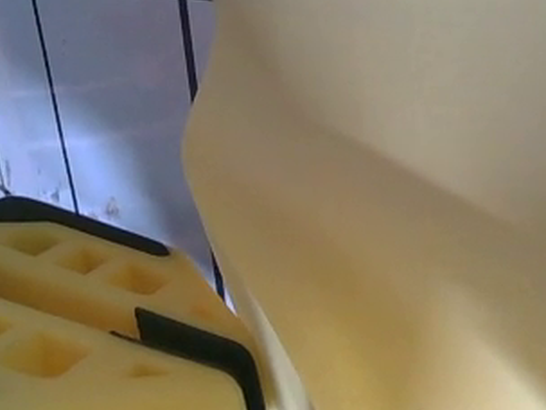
For the point at 29,144 and the point at 433,180, which is farther from the camera? -> The point at 29,144 lies farther out.
What's the depth of the point at 115,114 in this frame, in inches? -> 8.1 inches, roughly.
Depth to the point at 114,396, please. Report lengths in inches. -> That's 3.9 inches.
Find the depth of the point at 36,153. Report lengths in inches. -> About 11.2 inches.
